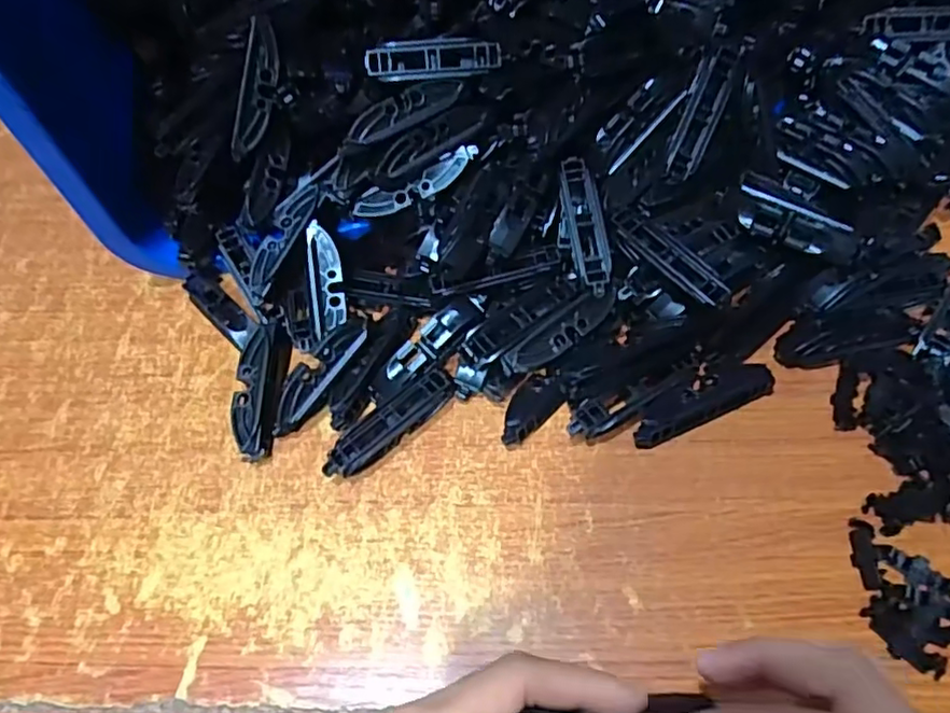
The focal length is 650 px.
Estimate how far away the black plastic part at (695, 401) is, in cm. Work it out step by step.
Opposite edges: (633, 436), (772, 373)
True size ~ 8.1 cm
Size in the image = sqrt((772 - 633)**2 + (436 - 373)**2) = 153 px
Depth = focal length * true size / size in the image = 650 * 8.1 / 153 = 34.4 cm
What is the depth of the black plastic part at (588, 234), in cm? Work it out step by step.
Opposite edges: (571, 157), (599, 295)
True size ~ 7.7 cm
Size in the image = sqrt((599 - 571)**2 + (295 - 157)**2) = 141 px
Depth = focal length * true size / size in the image = 650 * 7.7 / 141 = 35.5 cm
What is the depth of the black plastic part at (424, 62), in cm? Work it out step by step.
Opposite edges: (364, 63), (501, 54)
True size ~ 7.7 cm
Size in the image = sqrt((501 - 364)**2 + (63 - 54)**2) = 137 px
Depth = focal length * true size / size in the image = 650 * 7.7 / 137 = 36.5 cm
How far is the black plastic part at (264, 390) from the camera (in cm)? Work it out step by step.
Opposite edges: (275, 319), (246, 460)
True size ~ 8.0 cm
Size in the image = sqrt((275 - 246)**2 + (460 - 319)**2) = 144 px
Depth = focal length * true size / size in the image = 650 * 8.0 / 144 = 36.1 cm
